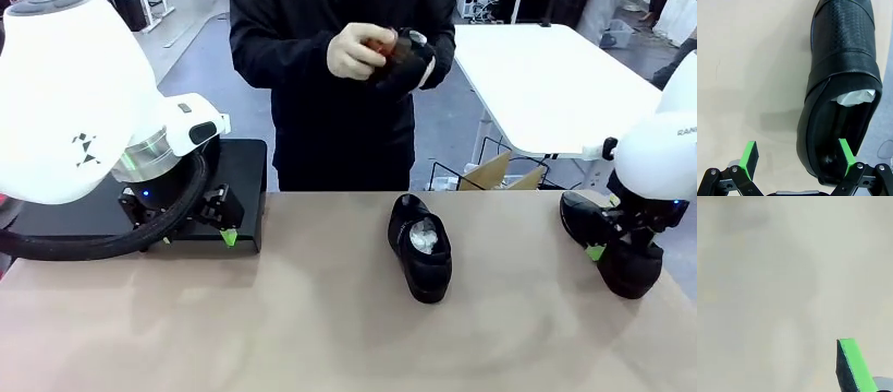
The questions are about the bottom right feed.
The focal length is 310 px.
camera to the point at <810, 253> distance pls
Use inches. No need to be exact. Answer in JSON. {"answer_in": 12}
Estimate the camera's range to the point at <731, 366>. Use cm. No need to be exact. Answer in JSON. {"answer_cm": 33}
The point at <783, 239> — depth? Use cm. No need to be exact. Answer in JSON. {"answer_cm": 30}
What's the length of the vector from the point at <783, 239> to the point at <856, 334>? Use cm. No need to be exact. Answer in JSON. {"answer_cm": 13}
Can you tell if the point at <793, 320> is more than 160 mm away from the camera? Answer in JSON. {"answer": true}
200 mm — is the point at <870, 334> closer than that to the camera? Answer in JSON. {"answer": false}
